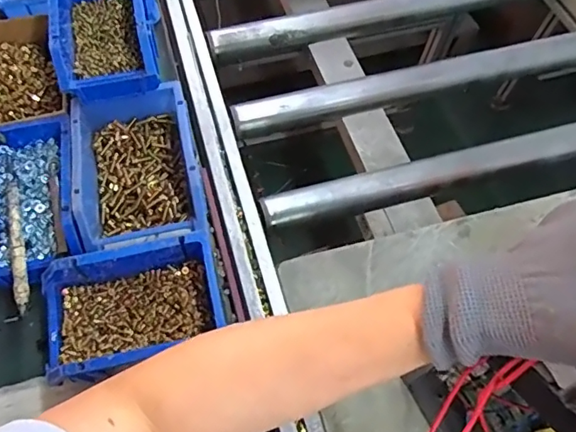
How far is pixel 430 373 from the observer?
0.487m

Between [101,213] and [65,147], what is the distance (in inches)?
3.06

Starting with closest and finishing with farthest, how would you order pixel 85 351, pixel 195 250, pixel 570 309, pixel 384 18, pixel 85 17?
pixel 570 309 < pixel 85 351 < pixel 195 250 < pixel 85 17 < pixel 384 18

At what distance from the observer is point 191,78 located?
667 mm

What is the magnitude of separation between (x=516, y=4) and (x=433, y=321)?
5.103 ft

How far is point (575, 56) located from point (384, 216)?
1.174 ft

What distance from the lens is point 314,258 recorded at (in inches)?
21.91

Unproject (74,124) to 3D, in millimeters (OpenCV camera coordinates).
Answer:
(-223, -95, 494)

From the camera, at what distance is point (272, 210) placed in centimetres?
59.7

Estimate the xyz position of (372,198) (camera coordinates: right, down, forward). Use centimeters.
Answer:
(10.2, -2.4, 62.3)

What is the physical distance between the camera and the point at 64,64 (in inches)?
18.73

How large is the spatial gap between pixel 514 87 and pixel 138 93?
53.77 inches

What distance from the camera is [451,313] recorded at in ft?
0.855

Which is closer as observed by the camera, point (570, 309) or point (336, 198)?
point (570, 309)

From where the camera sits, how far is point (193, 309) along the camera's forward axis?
0.460m

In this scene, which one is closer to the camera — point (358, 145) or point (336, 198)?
point (336, 198)

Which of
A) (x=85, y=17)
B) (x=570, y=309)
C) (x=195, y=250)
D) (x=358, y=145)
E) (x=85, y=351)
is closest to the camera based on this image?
(x=570, y=309)

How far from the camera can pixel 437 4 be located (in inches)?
31.48

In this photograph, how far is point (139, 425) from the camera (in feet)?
0.970

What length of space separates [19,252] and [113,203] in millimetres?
104

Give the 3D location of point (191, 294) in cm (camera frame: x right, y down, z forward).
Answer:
(-9.2, 7.2, 46.5)

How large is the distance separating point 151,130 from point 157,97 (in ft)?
0.135

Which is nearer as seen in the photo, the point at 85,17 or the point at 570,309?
the point at 570,309
